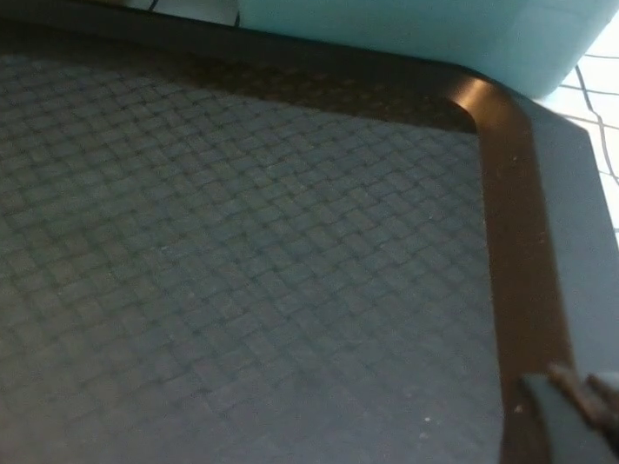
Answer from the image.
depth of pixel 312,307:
11.6 in.
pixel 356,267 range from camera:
12.4 in.
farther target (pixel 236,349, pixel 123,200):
Pixel 123,200.
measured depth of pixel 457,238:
13.2 in.
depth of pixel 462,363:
11.2 in.
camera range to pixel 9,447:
9.3 in.
